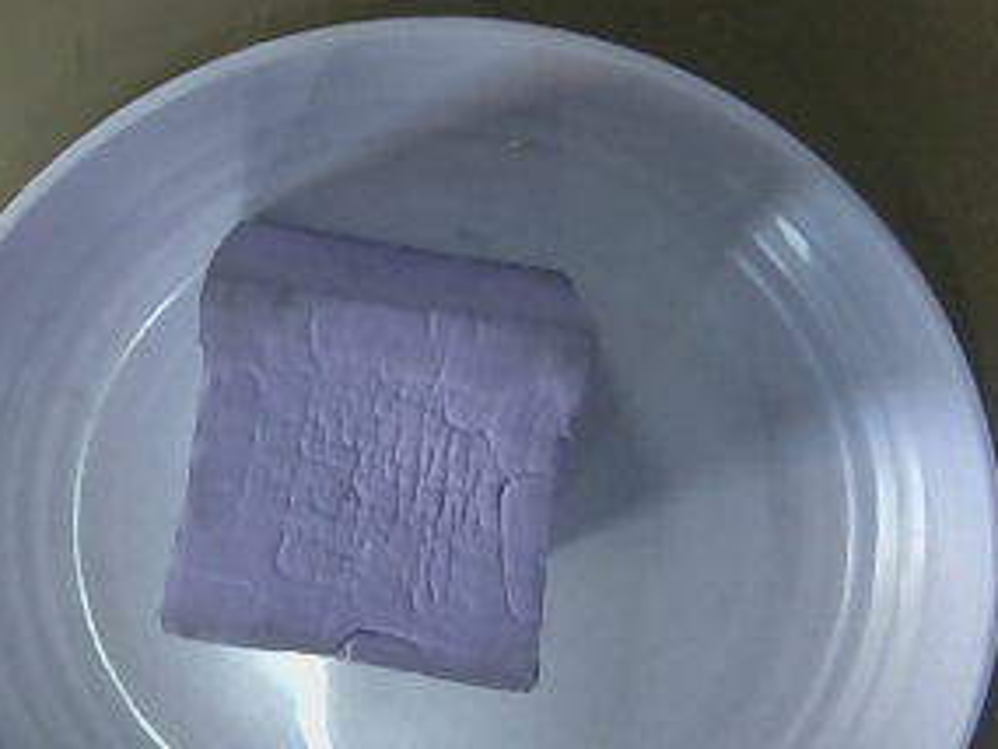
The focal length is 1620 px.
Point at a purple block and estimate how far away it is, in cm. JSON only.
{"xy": [372, 460], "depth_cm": 24.7}
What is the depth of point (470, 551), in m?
0.249
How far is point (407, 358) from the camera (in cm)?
24.3
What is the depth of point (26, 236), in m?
0.280
